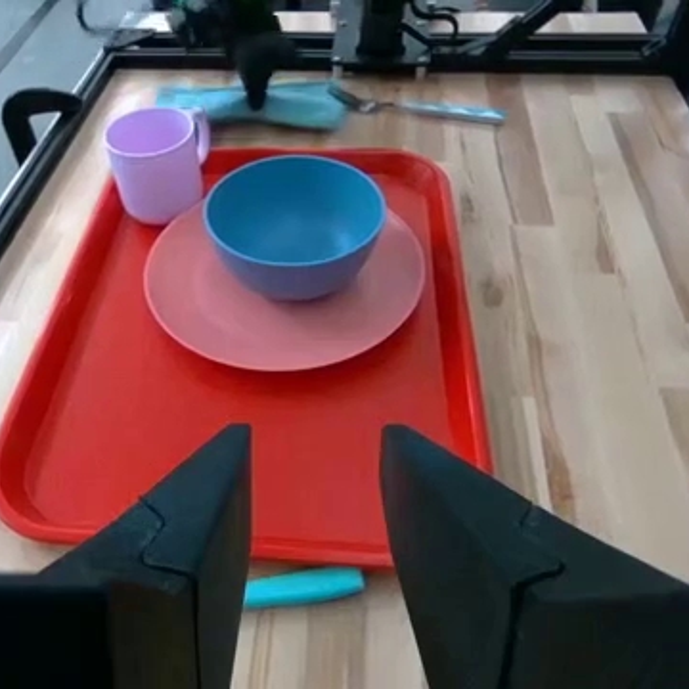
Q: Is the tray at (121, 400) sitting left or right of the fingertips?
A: The tray? left.
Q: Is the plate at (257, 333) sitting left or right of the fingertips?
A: The plate? left.
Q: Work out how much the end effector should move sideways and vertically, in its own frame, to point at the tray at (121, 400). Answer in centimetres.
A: You'd move 12.7 cm left and 15.0 cm down.
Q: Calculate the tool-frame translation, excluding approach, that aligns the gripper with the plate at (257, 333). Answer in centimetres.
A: It's 2.0 cm left and 11.0 cm down.
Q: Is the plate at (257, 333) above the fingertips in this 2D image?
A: Yes.
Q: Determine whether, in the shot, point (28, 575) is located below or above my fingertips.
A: Point (28, 575) appears below the fingertips in the shot.
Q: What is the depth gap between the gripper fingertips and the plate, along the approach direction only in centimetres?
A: Something like 39.7 cm.
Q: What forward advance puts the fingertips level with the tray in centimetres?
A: 35.1 cm more.
